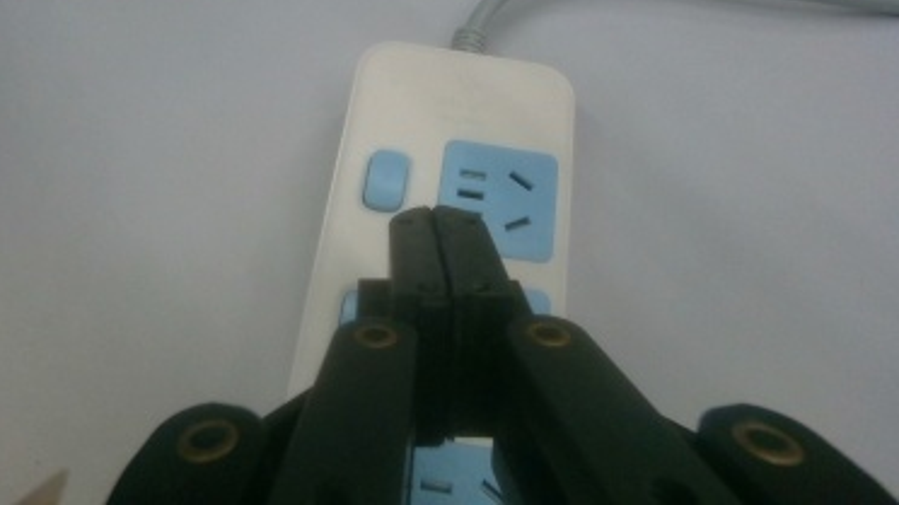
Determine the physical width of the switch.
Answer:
1.3 cm
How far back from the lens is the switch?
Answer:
15.6 cm
